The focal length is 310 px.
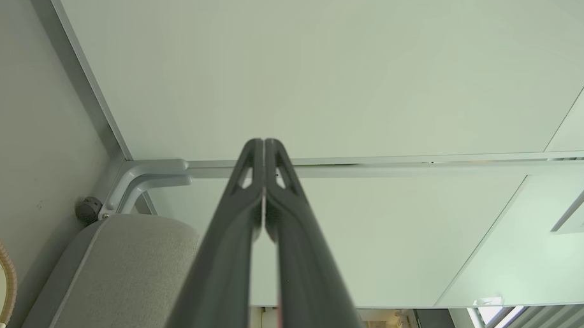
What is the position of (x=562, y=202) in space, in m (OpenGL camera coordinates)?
(0.838, -0.117, -1.057)

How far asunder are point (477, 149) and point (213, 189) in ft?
2.428

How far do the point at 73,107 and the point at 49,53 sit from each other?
13.9 centimetres

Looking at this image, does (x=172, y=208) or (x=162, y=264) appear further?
(x=172, y=208)

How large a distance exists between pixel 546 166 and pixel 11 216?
4.205 ft

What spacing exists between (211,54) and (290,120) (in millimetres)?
254

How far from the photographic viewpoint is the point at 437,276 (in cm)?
139.4

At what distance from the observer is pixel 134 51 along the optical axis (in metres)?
0.623

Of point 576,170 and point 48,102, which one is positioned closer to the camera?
point 48,102

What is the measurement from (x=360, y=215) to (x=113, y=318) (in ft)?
2.524

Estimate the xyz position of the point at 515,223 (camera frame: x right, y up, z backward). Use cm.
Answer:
(73.8, -19.6, -113.3)

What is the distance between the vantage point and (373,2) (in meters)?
0.584

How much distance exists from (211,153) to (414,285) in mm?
1091

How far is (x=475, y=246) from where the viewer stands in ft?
4.036

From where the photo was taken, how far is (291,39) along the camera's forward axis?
2.063ft

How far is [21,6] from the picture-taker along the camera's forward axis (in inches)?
20.47

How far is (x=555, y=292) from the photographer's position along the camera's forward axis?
60.47 inches

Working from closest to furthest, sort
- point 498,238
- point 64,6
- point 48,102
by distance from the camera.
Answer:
point 64,6, point 48,102, point 498,238

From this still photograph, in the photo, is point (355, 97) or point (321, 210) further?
point (321, 210)

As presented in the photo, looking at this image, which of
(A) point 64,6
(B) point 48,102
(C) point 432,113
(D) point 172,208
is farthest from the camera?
(D) point 172,208

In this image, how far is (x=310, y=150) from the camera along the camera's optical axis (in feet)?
2.828

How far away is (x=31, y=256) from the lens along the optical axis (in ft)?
1.916

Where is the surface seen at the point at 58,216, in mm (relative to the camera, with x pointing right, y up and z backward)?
(-525, -122, -659)
